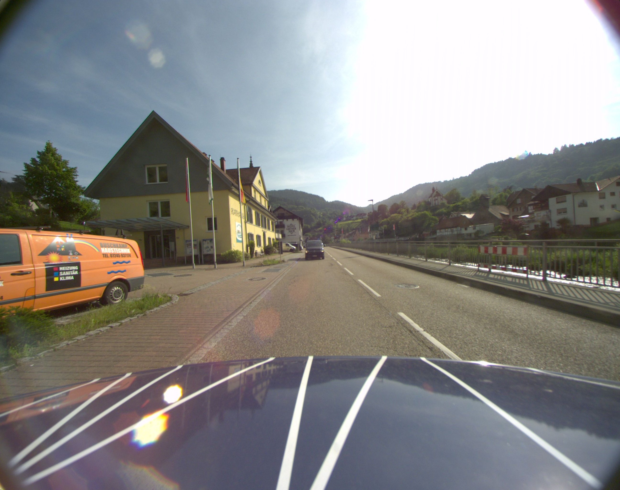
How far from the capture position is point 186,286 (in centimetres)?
923

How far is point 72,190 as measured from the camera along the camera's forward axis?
25034mm

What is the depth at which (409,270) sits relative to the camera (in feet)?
39.4

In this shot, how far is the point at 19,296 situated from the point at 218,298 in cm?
397

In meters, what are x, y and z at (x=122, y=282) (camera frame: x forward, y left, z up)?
(5.90, 5.11, -0.96)

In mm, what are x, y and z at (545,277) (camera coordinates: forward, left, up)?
(6392, -6891, -872)

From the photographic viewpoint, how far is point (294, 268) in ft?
50.0

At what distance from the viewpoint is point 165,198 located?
19.9 m

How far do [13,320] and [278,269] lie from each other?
11555mm

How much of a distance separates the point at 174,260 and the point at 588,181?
274 ft

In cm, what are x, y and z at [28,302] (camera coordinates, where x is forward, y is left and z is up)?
(399, 518, -101)

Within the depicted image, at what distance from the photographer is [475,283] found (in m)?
7.12

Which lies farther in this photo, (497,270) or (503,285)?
(497,270)

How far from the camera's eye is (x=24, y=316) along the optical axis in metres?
3.95

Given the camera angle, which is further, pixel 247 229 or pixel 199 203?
pixel 247 229

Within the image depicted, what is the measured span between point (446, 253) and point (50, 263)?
14.0m

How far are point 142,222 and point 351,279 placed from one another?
54.2 feet

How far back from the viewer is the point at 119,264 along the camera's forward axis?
5.87 m

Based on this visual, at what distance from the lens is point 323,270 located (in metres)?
13.4

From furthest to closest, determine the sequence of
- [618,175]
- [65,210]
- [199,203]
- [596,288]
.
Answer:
[618,175] → [65,210] → [199,203] → [596,288]

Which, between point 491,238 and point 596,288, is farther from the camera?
point 491,238

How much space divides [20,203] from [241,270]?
26226 mm

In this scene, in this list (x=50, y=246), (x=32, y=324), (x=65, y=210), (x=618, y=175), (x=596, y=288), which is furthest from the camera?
(x=618, y=175)
